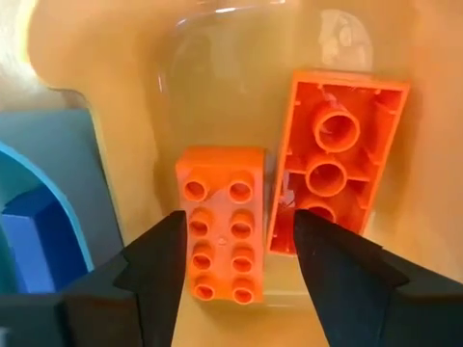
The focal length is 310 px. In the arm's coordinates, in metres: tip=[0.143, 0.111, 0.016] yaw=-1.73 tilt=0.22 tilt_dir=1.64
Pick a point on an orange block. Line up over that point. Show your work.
Orange block: pixel (223, 222)
Spot straight below the gripper: (245, 222)
Offset right in the picture ≈ -0.008 m
Offset up in the picture ≈ -0.001 m
Picture right, in the arm's axes = (cos(yaw), sin(yaw)) = (cos(-1.73), sin(-1.73)) = (-0.159, -0.987)
Picture up, in the arm's axes = (-sin(yaw), cos(yaw)) = (0.987, -0.159)
Move = offset right * picture right + offset up * picture up = -0.008 * (-0.159, -0.987) + (-0.001) * (0.987, -0.159) = (0.000, 0.008) m
Goal = tip + move = (0.143, 0.111) + (0.000, 0.008) = (0.143, 0.119) m
Length of the move = sqrt(0.000^2 + 0.008^2) = 0.008 m
Lined up before the move (within 0.02 m)? 0.008 < 0.02, so yes
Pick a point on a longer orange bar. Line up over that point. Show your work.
Longer orange bar: pixel (338, 158)
Spot straight below the gripper: (245, 222)
Offset right in the picture ≈ 0.029 m
Offset up in the picture ≈ 0.024 m
Picture right, in the arm's axes = (cos(yaw), sin(yaw)) = (cos(-1.73), sin(-1.73)) = (-0.159, -0.987)
Picture up, in the arm's axes = (-sin(yaw), cos(yaw)) = (0.987, -0.159)
Move = offset right * picture right + offset up * picture up = 0.029 * (-0.159, -0.987) + 0.024 * (0.987, -0.159) = (0.019, -0.032) m
Goal = tip + move = (0.143, 0.111) + (0.019, -0.032) = (0.162, 0.079) m
Length of the move = sqrt(0.019^2 + (-0.032)^2) = 0.037 m
Lined up before the move (within 0.02 m)? 0.037 >= 0.02, so no
